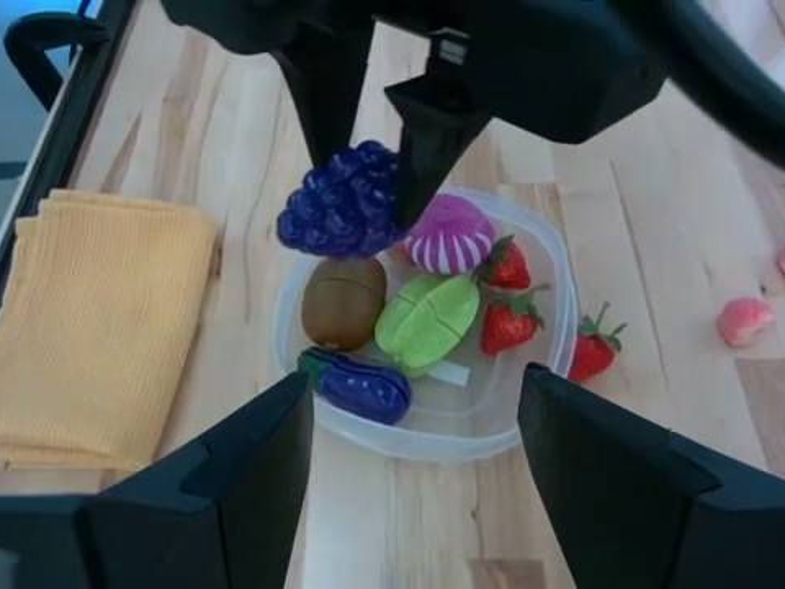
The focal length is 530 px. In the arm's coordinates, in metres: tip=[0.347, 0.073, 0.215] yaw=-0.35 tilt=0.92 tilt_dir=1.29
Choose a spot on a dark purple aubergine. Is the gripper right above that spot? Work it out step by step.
Dark purple aubergine: at (367, 390)
Spot straight below the gripper: (419, 545)
Gap right in the picture ≈ -0.026 m
Gap up in the picture ≈ 0.076 m
Picture right, in the arm's axes = (cos(yaw), sin(yaw)) = (cos(-0.35), sin(-0.35)) = (0.939, -0.343)
Picture up, in the arm's axes = (-sin(yaw), cos(yaw)) = (0.343, 0.939)
Move = gap right × picture right + gap up × picture up = -0.026 × (0.939, -0.343) + 0.076 × (0.343, 0.939) = (0.002, 0.080) m
Target = tip + move = (0.347, 0.073) + (0.002, 0.080) = (0.349, 0.153) m
Length of the move = √(0.002² + 0.080²) = 0.080 m
Lined up (within 0.02 m)? 0.080 ≥ 0.02, so no
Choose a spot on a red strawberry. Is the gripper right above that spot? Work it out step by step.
Red strawberry: at (599, 344)
Spot straight below the gripper: (419, 545)
Gap right in the picture ≈ 0.110 m
Gap up in the picture ≈ 0.101 m
Picture right, in the arm's axes = (cos(yaw), sin(yaw)) = (cos(-0.35), sin(-0.35)) = (0.939, -0.343)
Picture up, in the arm's axes = (-sin(yaw), cos(yaw)) = (0.343, 0.939)
Move = gap right × picture right + gap up × picture up = 0.110 × (0.939, -0.343) + 0.101 × (0.343, 0.939) = (0.138, 0.057) m
Target = tip + move = (0.347, 0.073) + (0.138, 0.057) = (0.485, 0.130) m
Length of the move = √(0.138² + 0.057²) = 0.149 m
Lined up (within 0.02 m)? 0.149 ≥ 0.02, so no
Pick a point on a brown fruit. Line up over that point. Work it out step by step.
Brown fruit: at (345, 288)
Spot straight below the gripper: (419, 545)
Gap right in the picture ≈ -0.036 m
Gap up in the picture ≈ 0.133 m
Picture right, in the arm's axes = (cos(yaw), sin(yaw)) = (cos(-0.35), sin(-0.35)) = (0.939, -0.343)
Picture up, in the arm's axes = (-sin(yaw), cos(yaw)) = (0.343, 0.939)
Move = gap right × picture right + gap up × picture up = -0.036 × (0.939, -0.343) + 0.133 × (0.343, 0.939) = (0.012, 0.137) m
Target = tip + move = (0.347, 0.073) + (0.012, 0.137) = (0.359, 0.210) m
Length of the move = √(0.012² + 0.137²) = 0.138 m
Lined up before the move (within 0.02 m)? 0.138 ≥ 0.02, so no
